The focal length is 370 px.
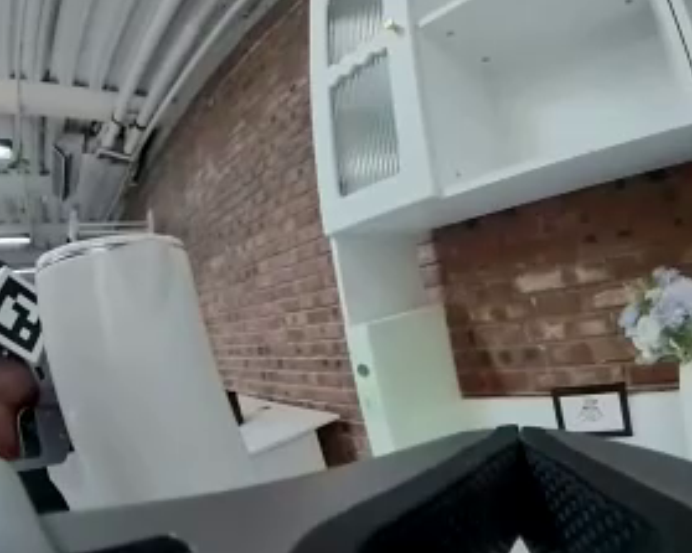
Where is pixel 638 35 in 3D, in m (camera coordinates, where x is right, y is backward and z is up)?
(0.509, -0.476, 0.475)

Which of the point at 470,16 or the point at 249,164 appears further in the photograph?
the point at 249,164

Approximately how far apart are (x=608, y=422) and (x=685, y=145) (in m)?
0.55

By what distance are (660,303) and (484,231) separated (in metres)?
0.52

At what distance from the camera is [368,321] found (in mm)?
842

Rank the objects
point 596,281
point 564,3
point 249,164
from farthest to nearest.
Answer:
point 249,164, point 596,281, point 564,3

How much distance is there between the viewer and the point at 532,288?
79.4 cm

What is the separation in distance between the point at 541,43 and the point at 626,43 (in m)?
0.18

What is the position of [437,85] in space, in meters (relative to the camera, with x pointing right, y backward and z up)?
(0.143, -0.624, 0.346)

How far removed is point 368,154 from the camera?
71.2cm

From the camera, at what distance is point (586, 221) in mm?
671

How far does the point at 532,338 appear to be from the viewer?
80.9 centimetres

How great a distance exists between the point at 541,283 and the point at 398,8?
2.161ft

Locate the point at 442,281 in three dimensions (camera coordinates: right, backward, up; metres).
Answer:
(0.254, -1.003, -0.015)

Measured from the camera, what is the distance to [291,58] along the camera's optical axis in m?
1.57

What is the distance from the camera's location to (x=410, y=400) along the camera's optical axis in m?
0.79

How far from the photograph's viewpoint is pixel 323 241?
1417 mm

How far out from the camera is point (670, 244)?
0.53m

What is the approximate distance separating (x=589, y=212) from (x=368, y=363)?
0.56 m

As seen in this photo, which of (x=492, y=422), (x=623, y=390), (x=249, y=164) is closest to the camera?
(x=623, y=390)

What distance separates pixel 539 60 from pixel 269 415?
159.7 cm

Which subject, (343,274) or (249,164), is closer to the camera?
(343,274)

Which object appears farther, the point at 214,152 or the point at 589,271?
the point at 214,152
